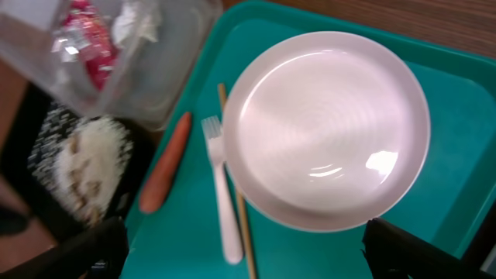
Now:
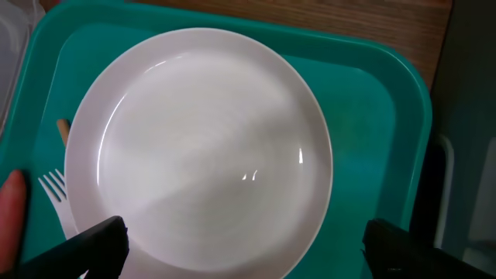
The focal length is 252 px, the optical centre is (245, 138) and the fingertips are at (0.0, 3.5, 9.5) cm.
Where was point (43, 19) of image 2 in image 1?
[226, 13]
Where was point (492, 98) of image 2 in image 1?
out of view
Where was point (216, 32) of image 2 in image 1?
[353, 37]
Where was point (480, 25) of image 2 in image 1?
out of view
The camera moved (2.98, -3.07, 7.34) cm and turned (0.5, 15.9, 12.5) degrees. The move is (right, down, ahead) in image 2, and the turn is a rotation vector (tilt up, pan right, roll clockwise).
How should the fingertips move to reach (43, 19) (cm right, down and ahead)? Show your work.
In image 1: (226, 13)
Lens distortion: small
Corrected for the turn = (226, 13) rotated by (-0.5, -15.9, -12.5) degrees = (124, 22)
Parallax in x = 124 − 43 = 81 px
Pixels from centre = 124 − 245 = -121 px
Depth = (focal length × move right − pixels from centre × move ahead) / parallax = (252 × 2.98 − (-121) × 7.34) / 81 = (750.96 − (-888.14)) / 81 = 1639.1 / 81 = 20.2 cm
Right of the camera ≈ -16.4 cm
Down from the camera ≈ -9.6 cm
From the fingertips = (right, down, depth) − fingertips = (-16.4, -9.6, 20.2) − (0.0, 3.5, 9.5) = (-16.4, -13.1, 10.7) cm
Between the fingers? no
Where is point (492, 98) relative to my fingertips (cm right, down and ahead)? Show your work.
In image 1: out of view, so can't triangulate
Estimated depth ≈ 12.2 cm
Right of the camera = (x − centre x) × depth / focal length = (492 − 245) × 12.2 / 252 = 12.0 cm
Down from the camera = (y − centre y) × depth / focal length = (98 − 138) × 12.2 / 252 = -1.9 cm
From the fingertips = (right, down, depth) − fingertips = (12.0, -1.9, 12.2) − (0.0, 3.5, 9.5) = (12.0, -5.4, 2.7) cm
Between the fingers? no
